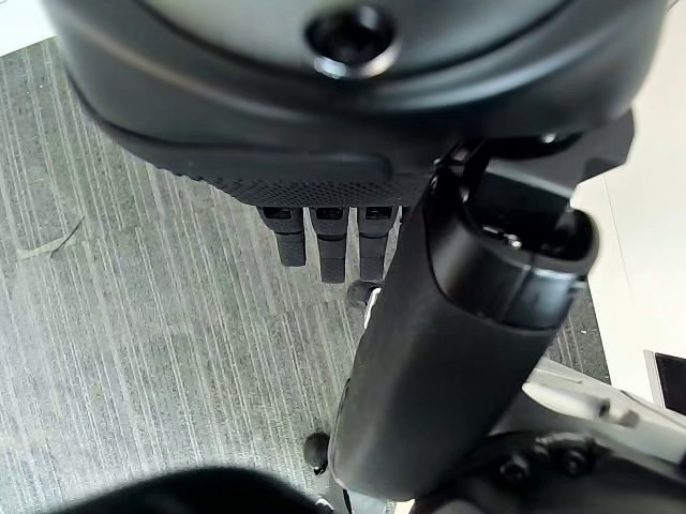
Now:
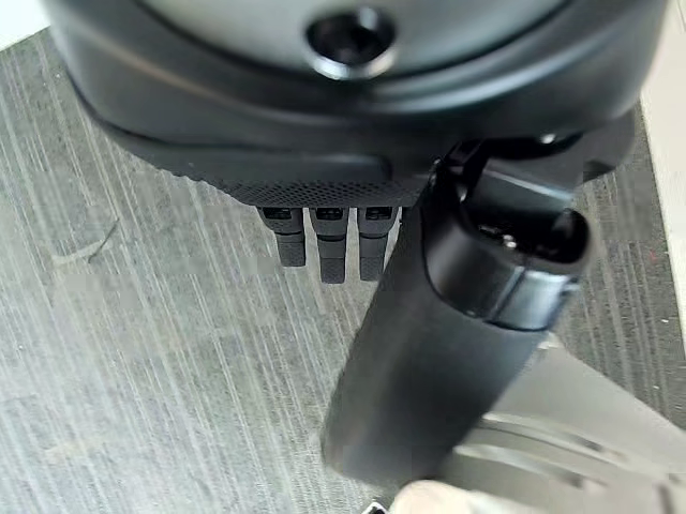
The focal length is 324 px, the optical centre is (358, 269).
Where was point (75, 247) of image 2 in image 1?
[40, 242]
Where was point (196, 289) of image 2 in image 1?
[152, 287]
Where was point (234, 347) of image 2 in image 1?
[185, 344]
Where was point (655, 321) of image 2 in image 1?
[574, 332]
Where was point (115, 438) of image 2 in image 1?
[59, 434]
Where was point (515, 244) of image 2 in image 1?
on the gripper
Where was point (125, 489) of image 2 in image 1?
[65, 488]
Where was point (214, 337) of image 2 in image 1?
[166, 334]
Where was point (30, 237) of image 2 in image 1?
out of view
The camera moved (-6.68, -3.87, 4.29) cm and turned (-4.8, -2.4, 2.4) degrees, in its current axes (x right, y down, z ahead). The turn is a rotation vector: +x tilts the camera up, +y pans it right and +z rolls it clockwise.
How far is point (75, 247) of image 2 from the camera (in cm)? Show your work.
Same point in image 1: (40, 242)
Lens distortion: small
With the camera's turn undone = (40, 242) rotated by (4.8, 2.4, -2.4) degrees = (62, 229)
Disparity in y = 229 - 247 = -18 px
Pixels from centre = 229 - 269 = -40 px
Depth = (focal length × move down - pixels from centre × move ahead) / disparity = (324 × (-3.87) - (-40) × 4.29) / (-18) = (-1253.88 - (-171.6)) / (-18) = -1082.28 / (-18) = 60.1 cm
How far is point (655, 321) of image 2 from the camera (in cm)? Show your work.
Same point in image 1: (574, 332)
Lens distortion: small
With the camera's turn undone = (574, 332) rotated by (4.8, 2.4, -2.4) degrees = (593, 296)
Disparity in x = 593 - 655 = -62 px
Pixels from centre = 593 - 358 = 235 px
Depth = (focal length × move right - pixels from centre × move ahead) / disparity = (324 × (-6.68) - 235 × 4.29) / (-62) = (-2164.32 - 1008.15) / (-62) = -3172.47 / (-62) = 51.2 cm
